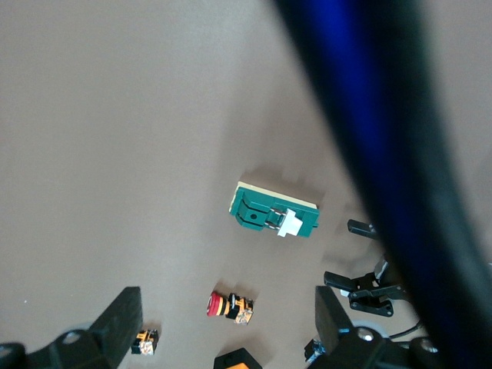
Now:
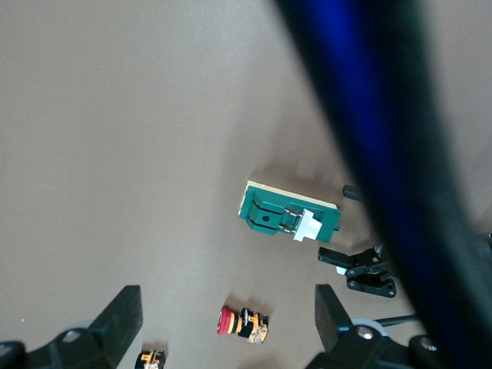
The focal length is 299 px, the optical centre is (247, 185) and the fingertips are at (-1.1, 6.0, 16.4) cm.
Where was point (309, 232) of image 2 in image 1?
[291, 228]
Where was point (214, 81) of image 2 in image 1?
[209, 85]
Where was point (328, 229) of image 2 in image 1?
[308, 226]
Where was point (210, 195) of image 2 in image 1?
[203, 193]
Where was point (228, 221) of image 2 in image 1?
[220, 216]
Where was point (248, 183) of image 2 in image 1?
[238, 184]
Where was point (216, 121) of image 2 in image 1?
[211, 125]
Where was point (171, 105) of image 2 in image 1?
[169, 109]
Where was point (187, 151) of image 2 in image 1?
[184, 153]
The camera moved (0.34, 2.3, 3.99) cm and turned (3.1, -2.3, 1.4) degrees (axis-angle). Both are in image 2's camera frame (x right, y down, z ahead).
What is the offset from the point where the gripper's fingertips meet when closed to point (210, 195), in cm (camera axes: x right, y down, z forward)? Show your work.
Same point in image 1: (203, 193)
Lens distortion: small
Corrected for the turn = (203, 193) rotated by (-3.1, 2.3, -1.4) degrees = (215, 210)
Shift in y = 210 - 195 = 15 px
Pixels from centre = 210 - 185 = 25 px
Depth = (focal length × move down - pixels from centre × move ahead) / shift = (299 × 2.3 - 25 × 3.99) / 15 = (687.7 - 99.75) / 15 = 587.95 / 15 = 39.2 cm
Right of the camera = (x - centre x) × depth / focal length = (210 - 247) × 39.2 / 299 = -4.9 cm
Down from the camera = (y - centre y) × depth / focal length = (195 - 185) × 39.2 / 299 = 1.3 cm
From the fingertips = (right, down, depth) - fingertips = (-4.9, 1.3, 39.2) - (-1.1, 6.0, 16.4) = (-3.8, -4.7, 22.8) cm
If I closed now, would that point be between the fingertips? no
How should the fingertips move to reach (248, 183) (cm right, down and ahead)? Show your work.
Same point in image 1: (238, 184)
Lens distortion: small
Corrected for the turn = (238, 184) rotated by (-3.1, 2.3, -1.4) degrees = (250, 200)
Shift in y = 200 - 183 = 17 px
Pixels from centre = 200 - 185 = 15 px
Depth = (focal length × move down - pixels from centre × move ahead) / shift = (299 × 2.3 - 15 × 3.99) / 17 = (687.7 - 59.85) / 17 = 627.85 / 17 = 36.9 cm
Right of the camera = (x - centre x) × depth / focal length = (248 - 247) × 36.9 / 299 = 0.1 cm
Down from the camera = (y - centre y) × depth / focal length = (183 - 185) × 36.9 / 299 = -0.2 cm
From the fingertips = (right, down, depth) - fingertips = (0.1, -0.2, 36.9) - (-1.1, 6.0, 16.4) = (1.2, -6.2, 20.5) cm
If I closed now, would that point be between the fingertips? no
